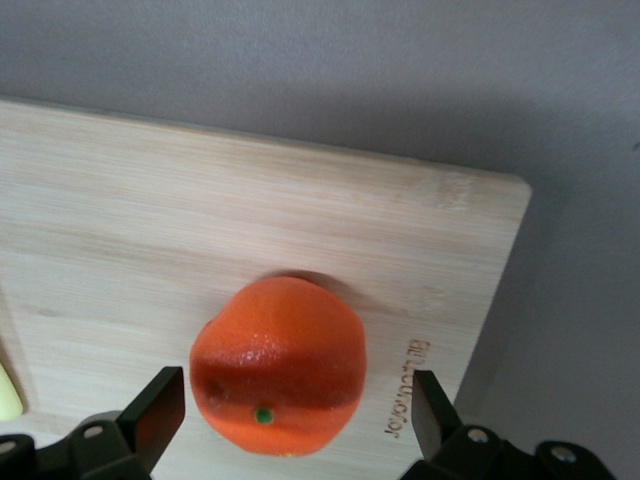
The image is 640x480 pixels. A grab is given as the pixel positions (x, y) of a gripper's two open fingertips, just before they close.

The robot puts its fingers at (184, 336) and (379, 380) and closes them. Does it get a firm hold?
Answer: Yes

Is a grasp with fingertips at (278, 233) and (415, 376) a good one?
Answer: No

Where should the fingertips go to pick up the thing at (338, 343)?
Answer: [[182, 329], [380, 381]]

